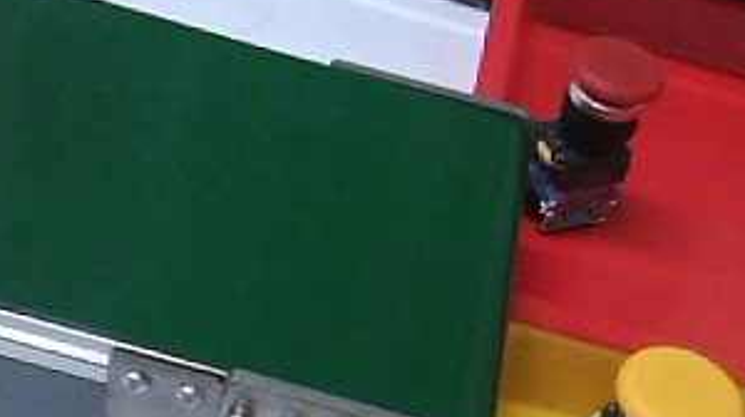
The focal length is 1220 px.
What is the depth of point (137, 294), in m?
0.355
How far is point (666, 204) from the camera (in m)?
0.534
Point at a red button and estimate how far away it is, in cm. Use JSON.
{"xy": [619, 73], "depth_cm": 46.3}
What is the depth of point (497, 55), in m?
0.540
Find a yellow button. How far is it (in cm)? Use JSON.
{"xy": [681, 400], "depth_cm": 35.5}
